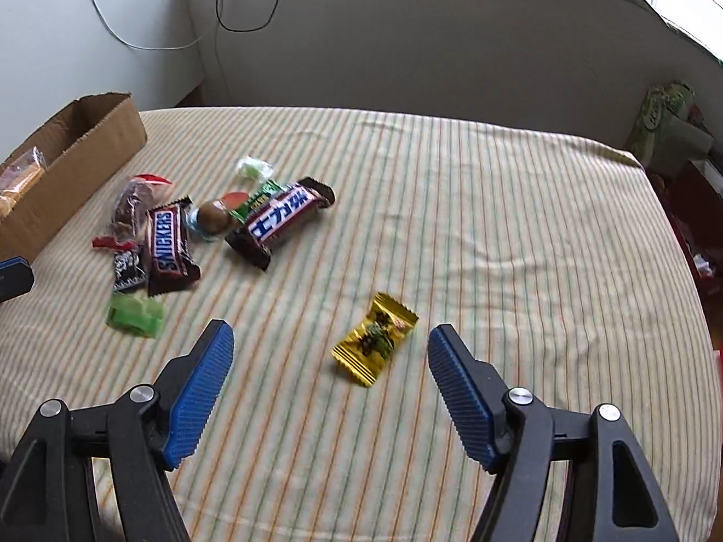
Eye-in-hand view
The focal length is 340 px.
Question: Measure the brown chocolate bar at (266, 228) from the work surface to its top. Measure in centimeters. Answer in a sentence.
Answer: The brown chocolate bar at (266, 228) rises 1.7 cm from the work surface.

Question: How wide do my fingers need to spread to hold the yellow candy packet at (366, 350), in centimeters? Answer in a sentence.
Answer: The true width of the yellow candy packet at (366, 350) is 2.4 cm.

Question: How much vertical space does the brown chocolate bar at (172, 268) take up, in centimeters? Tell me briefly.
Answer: The brown chocolate bar at (172, 268) stands 1.8 cm high.

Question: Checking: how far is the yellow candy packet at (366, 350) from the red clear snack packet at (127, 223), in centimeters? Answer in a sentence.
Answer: The 3D distance between the yellow candy packet at (366, 350) and the red clear snack packet at (127, 223) comes to 21.1 cm.

